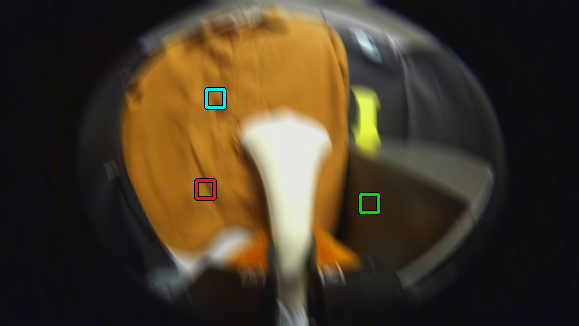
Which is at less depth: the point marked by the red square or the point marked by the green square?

In this photo, of the point marked by the red square and the point marked by the green square, the one closer to the camera is the point marked by the green square.

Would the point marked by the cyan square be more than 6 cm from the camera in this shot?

yes

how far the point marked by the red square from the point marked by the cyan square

The direct distance between the point marked by the red square and the point marked by the cyan square works out to 14.0 cm.

